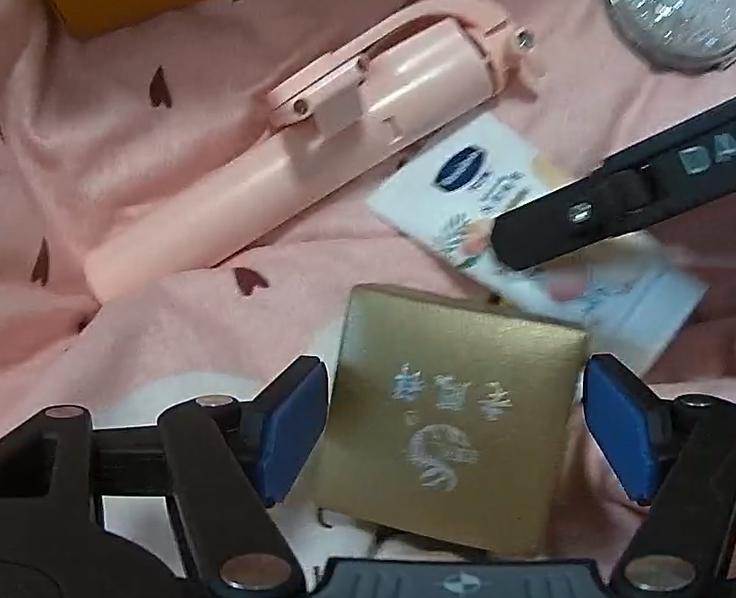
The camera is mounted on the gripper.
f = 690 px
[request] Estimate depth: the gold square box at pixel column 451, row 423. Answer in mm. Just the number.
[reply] 151
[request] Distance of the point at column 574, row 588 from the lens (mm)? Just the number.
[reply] 60
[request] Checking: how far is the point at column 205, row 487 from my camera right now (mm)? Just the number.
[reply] 81
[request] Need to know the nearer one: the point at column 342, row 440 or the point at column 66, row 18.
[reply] point at column 342, row 440
